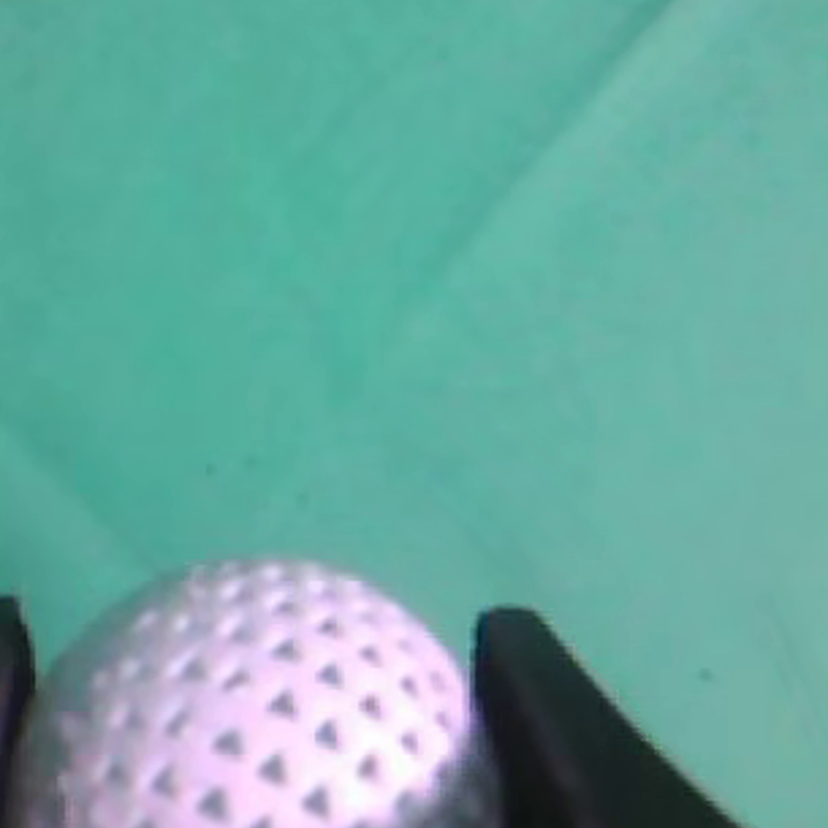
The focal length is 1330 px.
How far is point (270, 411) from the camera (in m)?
0.229
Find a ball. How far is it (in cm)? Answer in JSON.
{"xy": [259, 810], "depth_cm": 9.1}
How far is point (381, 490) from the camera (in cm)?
22.7
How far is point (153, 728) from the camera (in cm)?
9.5
